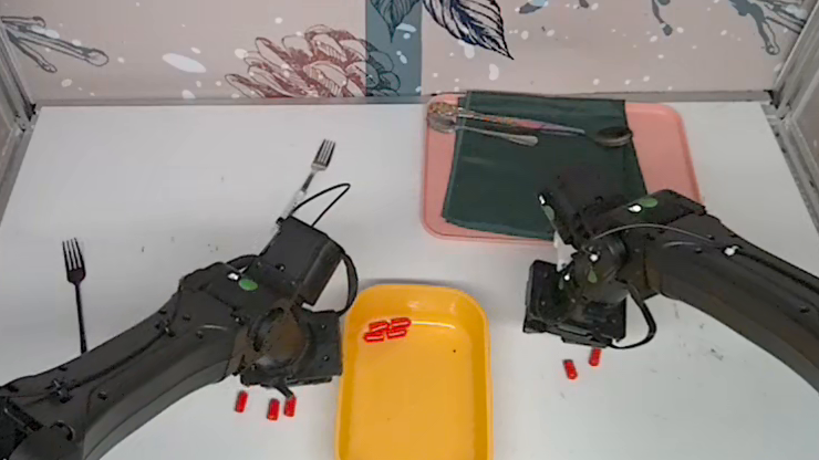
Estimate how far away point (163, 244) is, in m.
1.07
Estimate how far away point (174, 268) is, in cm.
104.7
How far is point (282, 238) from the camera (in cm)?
71.2
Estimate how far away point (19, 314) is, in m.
1.00
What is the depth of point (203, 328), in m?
0.58
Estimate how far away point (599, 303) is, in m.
0.77
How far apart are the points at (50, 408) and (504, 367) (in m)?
0.59
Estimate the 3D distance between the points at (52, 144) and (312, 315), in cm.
59.3
